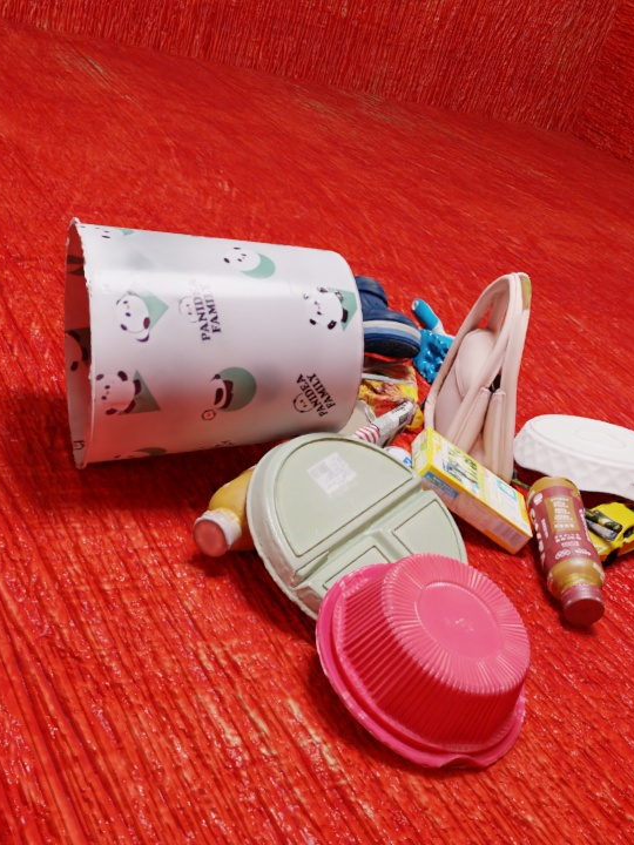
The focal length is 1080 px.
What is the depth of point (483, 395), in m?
1.372
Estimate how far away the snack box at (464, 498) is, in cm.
113.0
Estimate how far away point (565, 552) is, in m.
1.060
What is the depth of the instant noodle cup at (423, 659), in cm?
85.5
